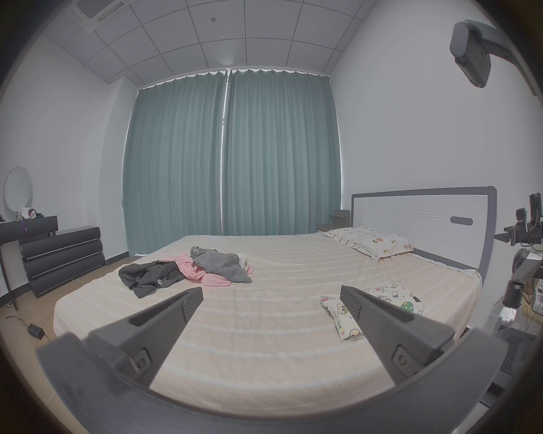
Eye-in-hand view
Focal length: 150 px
Estimate the real-world distance between the surface at (371, 210) and the surface at (327, 156).
A. 1.00 metres
B. 3.49 metres
C. 1.87 metres
D. 6.54 metres
Answer:
A
Estimate the real-world distance between the surface at (311, 191) and the surface at (333, 341).
A. 0.98 metres
B. 1.81 metres
Answer:
B
Estimate the real-world distance between the surface at (185, 202) and the surface at (141, 198).
A. 0.75 metres
B. 1.13 metres
Answer:
A
Depth reading at the surface at (141, 198)?
A. 1.69 metres
B. 0.89 metres
Answer:
A
Which is closer to the camera if you compare the surface at (327, 156) and the surface at (333, 341)?
A. the surface at (327, 156)
B. the surface at (333, 341)
Answer:
B
The surface at (185, 202) is how far from the camera?
A. 5.90 metres
B. 3.94 metres
C. 2.63 metres
D. 1.76 metres
Answer:
D
